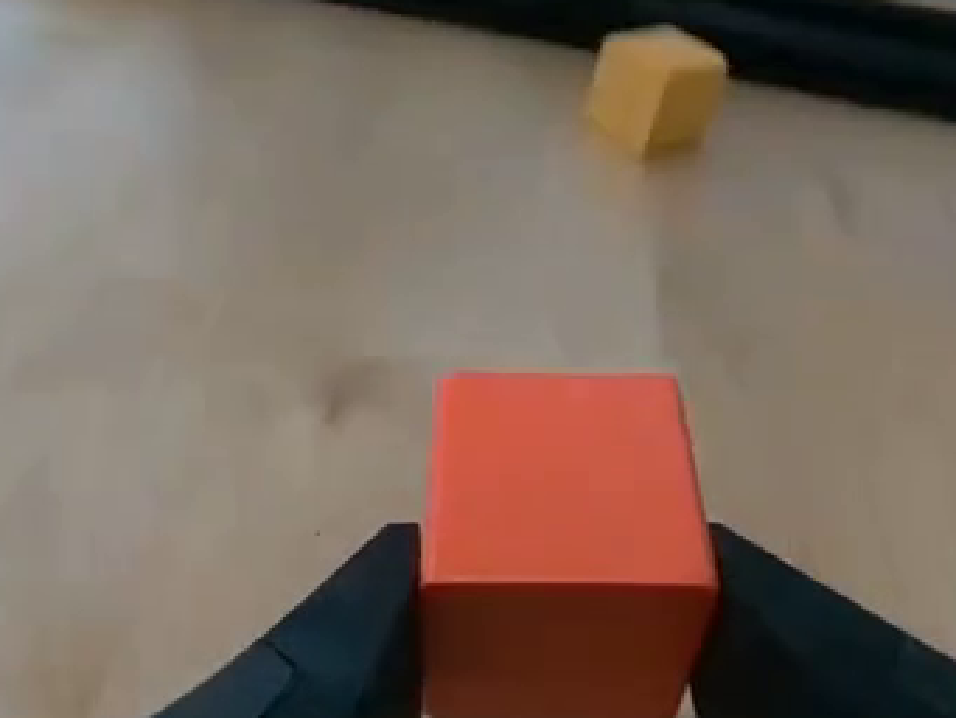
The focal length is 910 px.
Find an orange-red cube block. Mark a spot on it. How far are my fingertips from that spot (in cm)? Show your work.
Where the fingertips would meet: at (546, 580), depth ≈ 11.0 cm
Orange-red cube block: at (567, 539), depth ≈ 9.0 cm
Forward = object depth − fingertip depth = 9.0 − 11.0 = -2.0 cm
Right of the fingertips ≈ 0.0 cm
Down from the fingertips ≈ -0.7 cm
Distance = √(forward² + right² + down²) = √((-2.0)² + 0.0² + (-0.7)²) = 2.1 cm
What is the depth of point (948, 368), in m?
0.239
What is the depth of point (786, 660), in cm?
7.3
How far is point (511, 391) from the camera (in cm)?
10.5
